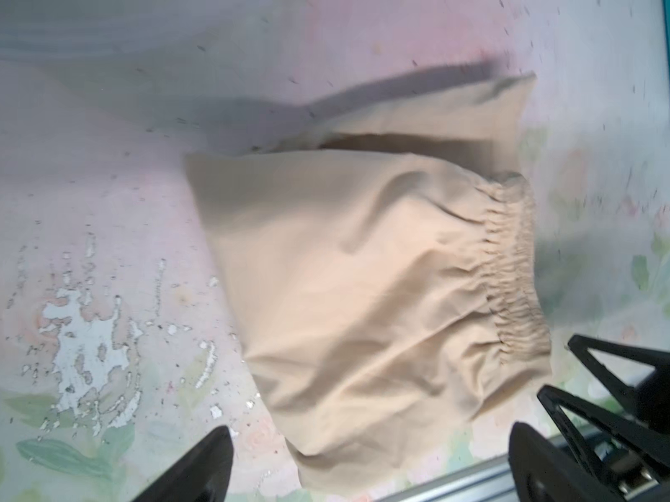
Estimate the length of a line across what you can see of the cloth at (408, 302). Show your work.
Real size ≈ 25.1 cm
Edges: (355, 110), (446, 437)
Size in pixels = √((446 - 355)² + (437 - 110)²) = 339 px
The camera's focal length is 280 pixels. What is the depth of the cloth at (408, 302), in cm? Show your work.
Depth = focal length · real size / size in pixels = 280 · 25.1 / 339 = 20.7 cm
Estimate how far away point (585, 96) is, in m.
0.287
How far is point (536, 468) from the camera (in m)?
0.076
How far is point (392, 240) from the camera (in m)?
0.200
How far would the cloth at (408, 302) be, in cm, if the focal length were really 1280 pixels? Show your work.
Depth = focal length · real size / size in pixels = 1280 · 25.1 / 339 = 94.8 cm
